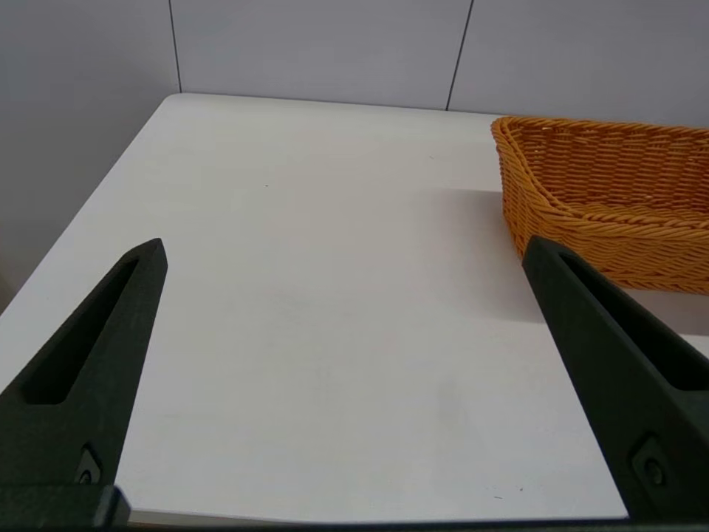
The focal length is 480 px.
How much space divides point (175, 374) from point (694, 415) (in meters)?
0.30

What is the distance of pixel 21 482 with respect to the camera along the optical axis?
0.06 m

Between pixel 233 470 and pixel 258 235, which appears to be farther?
pixel 258 235

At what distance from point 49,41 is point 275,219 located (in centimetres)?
46.7

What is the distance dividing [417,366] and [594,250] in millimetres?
180

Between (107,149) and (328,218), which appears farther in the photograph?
(107,149)

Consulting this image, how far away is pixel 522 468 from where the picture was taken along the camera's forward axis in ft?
0.98

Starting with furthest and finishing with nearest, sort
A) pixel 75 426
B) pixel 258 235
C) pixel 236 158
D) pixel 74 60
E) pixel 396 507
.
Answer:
pixel 74 60, pixel 236 158, pixel 258 235, pixel 396 507, pixel 75 426

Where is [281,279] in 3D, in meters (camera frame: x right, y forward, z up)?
(-0.063, 0.402, -0.012)

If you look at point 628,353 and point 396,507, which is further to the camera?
point 396,507

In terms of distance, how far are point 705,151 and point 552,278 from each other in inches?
21.09

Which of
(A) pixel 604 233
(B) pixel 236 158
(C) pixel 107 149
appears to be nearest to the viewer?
(A) pixel 604 233

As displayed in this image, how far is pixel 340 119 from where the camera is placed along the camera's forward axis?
66.4 cm

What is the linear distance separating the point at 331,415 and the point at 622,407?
0.789 feet

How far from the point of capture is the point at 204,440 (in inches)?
11.17

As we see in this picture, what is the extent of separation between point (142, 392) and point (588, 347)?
28.2 cm

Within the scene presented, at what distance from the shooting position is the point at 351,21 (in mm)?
637

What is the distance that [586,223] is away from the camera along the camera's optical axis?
1.229 ft

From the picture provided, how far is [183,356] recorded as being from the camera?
1.081ft

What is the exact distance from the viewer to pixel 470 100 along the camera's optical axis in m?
0.72

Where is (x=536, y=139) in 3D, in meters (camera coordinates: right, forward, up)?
(0.192, 0.522, 0.134)

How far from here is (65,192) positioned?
78.9 cm

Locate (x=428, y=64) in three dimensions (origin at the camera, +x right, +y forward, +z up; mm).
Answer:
(102, 679, 282)
